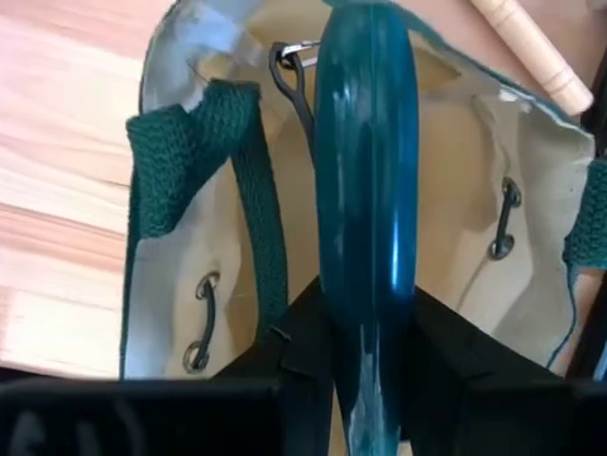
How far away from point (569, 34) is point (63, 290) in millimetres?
330

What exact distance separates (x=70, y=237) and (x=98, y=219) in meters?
0.02

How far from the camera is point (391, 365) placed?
0.267 feet

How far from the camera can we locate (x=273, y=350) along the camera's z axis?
0.07 m

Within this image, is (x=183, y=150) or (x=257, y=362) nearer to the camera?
(x=257, y=362)

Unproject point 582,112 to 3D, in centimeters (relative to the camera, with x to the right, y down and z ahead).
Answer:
(16.3, -6.8, 22.9)

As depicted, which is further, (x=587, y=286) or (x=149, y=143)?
(x=587, y=286)

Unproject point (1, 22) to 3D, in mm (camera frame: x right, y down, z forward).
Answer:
(-153, -104, 216)

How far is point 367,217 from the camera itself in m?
0.08

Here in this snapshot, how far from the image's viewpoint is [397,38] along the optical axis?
0.07 meters

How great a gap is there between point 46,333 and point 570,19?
1.173 ft

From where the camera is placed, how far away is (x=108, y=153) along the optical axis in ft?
0.76

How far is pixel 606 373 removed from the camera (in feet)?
0.82

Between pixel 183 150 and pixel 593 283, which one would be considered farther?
pixel 593 283

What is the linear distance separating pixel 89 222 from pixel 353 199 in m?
0.21

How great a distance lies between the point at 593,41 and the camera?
23.2 centimetres

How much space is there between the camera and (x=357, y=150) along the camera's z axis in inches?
2.91

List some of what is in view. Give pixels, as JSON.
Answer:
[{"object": "open olive-khaki gardening bag", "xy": [226, 202]}]
